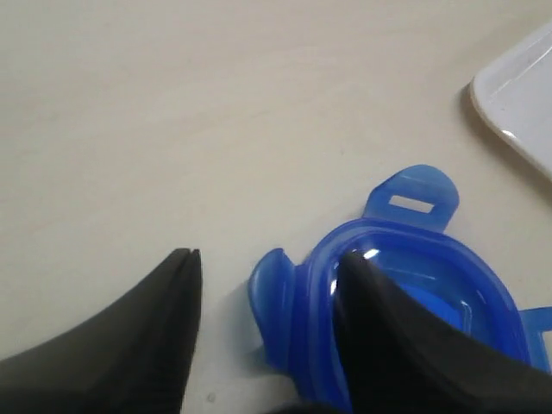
How far away from the viewer does the blue lid at pixel (415, 259) sit? -> roughly 15.5 centimeters
Where along the depth axis is point (60, 68), counting from the camera? -> roughly 16.8 centimeters
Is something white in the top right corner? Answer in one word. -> Yes
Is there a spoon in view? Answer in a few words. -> No, there isn't
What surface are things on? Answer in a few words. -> A plain beige surface
